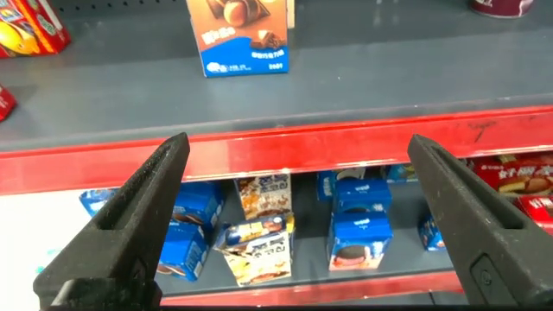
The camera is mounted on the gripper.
(1) How much distance separates the camera from point (x=390, y=60) in centimetres?
Solution: 29 centimetres
(2) how far away is point (x=157, y=239) from the camera in this shot
Use centimetres.
Solution: 9 centimetres
(3) how far point (x=390, y=60) from point (x=492, y=143)
Use centimetres.
Solution: 12 centimetres
(4) Of point (x=355, y=136) and point (x=486, y=66), which one is farther from the camera?
Solution: Point (x=486, y=66)
(5) Which has more distance from the camera: point (x=492, y=143) or point (x=500, y=229)?
Solution: Point (x=492, y=143)
(6) Compute the depth of point (x=309, y=238) in camera coordinates. Use centimetres.
Solution: 57 centimetres
(7) What's the spatial distance between point (x=500, y=229) and point (x=355, y=136) in centimetres?
Solution: 16 centimetres
